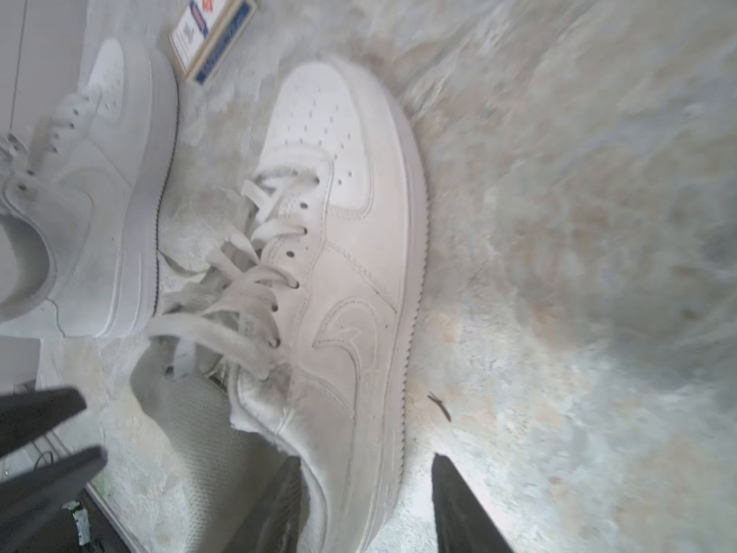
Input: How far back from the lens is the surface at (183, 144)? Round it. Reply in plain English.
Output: I'd estimate 0.32 meters.
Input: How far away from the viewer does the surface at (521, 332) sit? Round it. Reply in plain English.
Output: 0.16 meters, roughly.
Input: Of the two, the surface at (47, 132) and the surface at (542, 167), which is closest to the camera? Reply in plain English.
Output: I'd say the surface at (542, 167).
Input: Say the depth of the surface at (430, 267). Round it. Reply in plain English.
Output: It's about 0.19 meters away.
